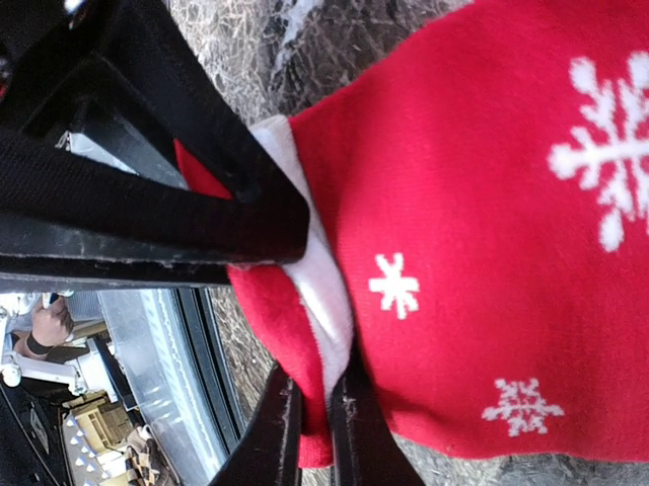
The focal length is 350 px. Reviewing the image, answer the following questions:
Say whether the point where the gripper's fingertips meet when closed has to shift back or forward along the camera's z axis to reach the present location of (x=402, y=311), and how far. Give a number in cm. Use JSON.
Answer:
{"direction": "back", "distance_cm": 1.7}

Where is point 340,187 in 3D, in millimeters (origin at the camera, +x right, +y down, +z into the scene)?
(5, -11, 69)

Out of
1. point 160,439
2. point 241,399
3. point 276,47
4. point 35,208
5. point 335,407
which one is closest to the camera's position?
point 35,208

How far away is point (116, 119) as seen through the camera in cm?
6.5

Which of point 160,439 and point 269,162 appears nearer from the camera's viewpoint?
point 269,162

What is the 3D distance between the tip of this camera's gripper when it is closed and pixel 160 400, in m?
0.329

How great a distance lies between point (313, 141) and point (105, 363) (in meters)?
0.880

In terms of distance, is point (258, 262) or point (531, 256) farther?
point (258, 262)

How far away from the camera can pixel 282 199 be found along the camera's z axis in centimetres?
6.9

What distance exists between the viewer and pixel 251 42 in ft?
0.297

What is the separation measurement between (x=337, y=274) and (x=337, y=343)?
0.047 feet

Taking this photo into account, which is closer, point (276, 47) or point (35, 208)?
point (35, 208)

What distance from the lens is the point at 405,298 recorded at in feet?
0.203

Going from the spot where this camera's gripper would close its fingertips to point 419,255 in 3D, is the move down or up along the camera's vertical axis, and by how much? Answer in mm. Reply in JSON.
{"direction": "up", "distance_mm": 28}

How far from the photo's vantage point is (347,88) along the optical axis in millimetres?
64

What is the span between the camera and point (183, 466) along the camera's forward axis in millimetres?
388

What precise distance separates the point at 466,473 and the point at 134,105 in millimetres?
116

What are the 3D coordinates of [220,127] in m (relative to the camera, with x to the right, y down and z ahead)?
(-0.017, -0.022, 0.061)

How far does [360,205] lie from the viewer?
2.56 inches

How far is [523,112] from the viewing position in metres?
0.040

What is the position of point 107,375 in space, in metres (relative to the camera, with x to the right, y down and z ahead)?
(-0.515, 0.328, 0.720)

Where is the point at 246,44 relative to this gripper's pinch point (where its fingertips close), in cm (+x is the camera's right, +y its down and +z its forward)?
(-2.2, -9.1, 1.2)

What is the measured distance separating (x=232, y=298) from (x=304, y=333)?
0.237 feet

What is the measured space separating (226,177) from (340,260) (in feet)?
0.093

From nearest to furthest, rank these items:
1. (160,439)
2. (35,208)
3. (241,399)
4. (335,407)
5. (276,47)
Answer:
(35,208) → (335,407) → (276,47) → (241,399) → (160,439)

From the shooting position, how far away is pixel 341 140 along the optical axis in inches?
2.62
